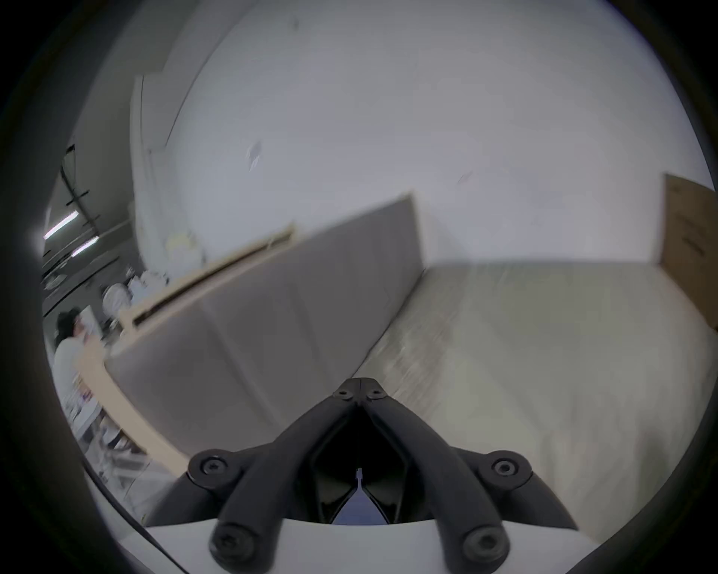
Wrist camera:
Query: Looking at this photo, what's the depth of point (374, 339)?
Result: 654 millimetres
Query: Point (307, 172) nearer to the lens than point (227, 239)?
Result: yes
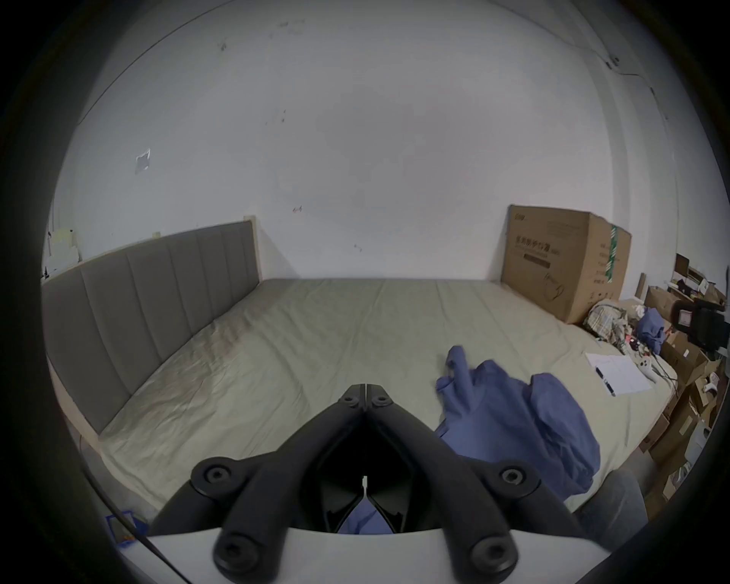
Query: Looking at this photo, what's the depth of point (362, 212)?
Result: 1107 millimetres
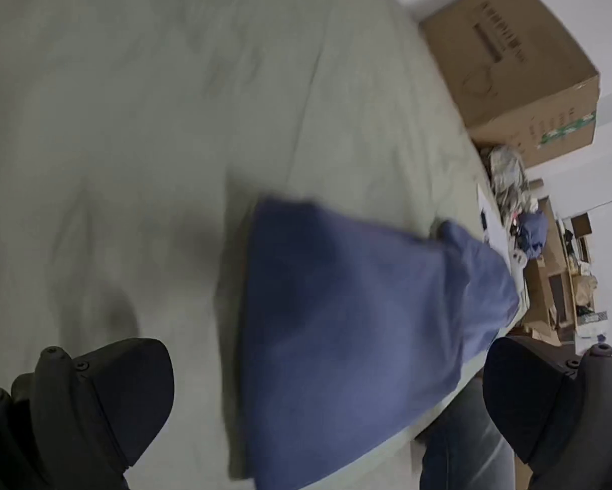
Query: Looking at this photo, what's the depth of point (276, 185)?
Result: 176 millimetres
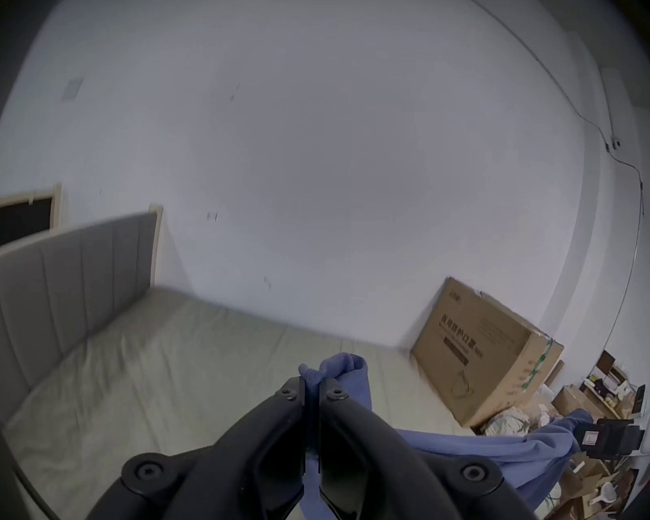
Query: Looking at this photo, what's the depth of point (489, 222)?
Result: 1079 millimetres
